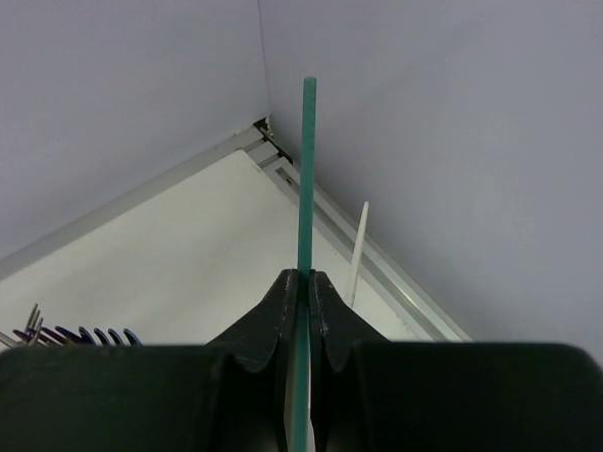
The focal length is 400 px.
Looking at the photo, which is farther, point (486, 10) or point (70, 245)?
point (70, 245)

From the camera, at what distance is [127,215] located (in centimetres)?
38.0

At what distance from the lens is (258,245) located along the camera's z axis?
0.362 metres

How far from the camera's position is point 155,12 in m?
0.309

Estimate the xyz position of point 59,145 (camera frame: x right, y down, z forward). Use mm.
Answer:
(-203, -68, 334)

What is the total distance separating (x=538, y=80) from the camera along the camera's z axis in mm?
195

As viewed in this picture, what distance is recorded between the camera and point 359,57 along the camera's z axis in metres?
0.288

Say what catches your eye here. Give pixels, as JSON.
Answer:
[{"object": "white stick", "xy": [358, 248]}, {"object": "teal stick", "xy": [307, 174]}]

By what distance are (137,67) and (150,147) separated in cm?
8.4

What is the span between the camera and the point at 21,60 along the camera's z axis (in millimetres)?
275

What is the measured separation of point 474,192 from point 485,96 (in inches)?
2.68

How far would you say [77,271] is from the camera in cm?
34.9

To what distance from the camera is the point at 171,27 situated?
0.324 m

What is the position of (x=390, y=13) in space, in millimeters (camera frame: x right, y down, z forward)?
(55, -131, 245)

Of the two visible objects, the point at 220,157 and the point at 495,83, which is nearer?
the point at 495,83

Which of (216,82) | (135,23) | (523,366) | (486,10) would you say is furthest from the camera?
(216,82)

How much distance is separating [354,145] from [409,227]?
0.086 m

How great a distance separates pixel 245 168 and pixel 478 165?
0.759 ft
